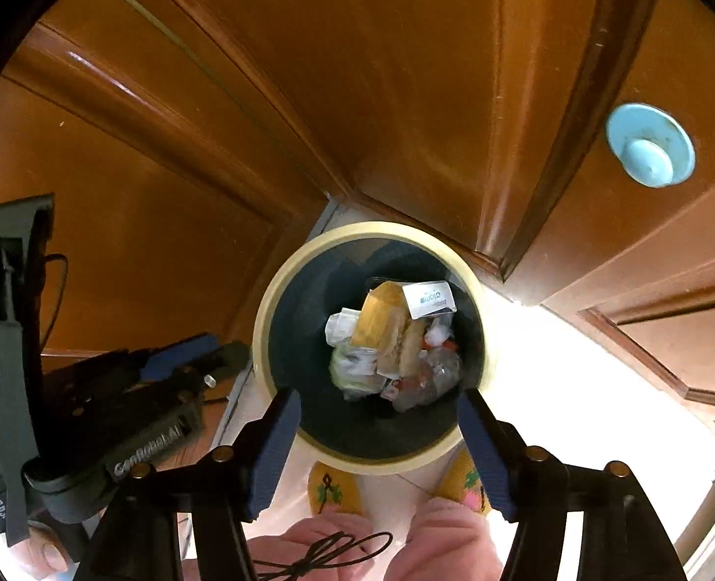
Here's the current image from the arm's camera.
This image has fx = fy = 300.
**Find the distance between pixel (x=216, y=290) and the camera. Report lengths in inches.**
16.6 inches

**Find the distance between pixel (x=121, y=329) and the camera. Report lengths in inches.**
11.5 inches

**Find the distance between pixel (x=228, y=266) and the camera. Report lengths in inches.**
16.7 inches

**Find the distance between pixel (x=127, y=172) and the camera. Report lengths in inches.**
8.8 inches

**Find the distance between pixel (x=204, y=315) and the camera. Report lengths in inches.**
16.6 inches

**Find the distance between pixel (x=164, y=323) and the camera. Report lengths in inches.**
14.1 inches

